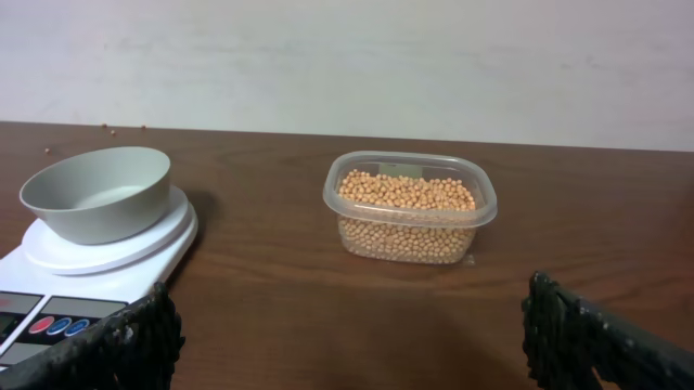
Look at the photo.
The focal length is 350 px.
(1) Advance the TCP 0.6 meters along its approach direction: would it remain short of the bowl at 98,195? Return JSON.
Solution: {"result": false}
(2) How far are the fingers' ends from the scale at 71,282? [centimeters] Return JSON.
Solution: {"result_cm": 30.5}
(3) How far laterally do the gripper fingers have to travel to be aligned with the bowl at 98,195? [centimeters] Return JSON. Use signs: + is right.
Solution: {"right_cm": -25.8}
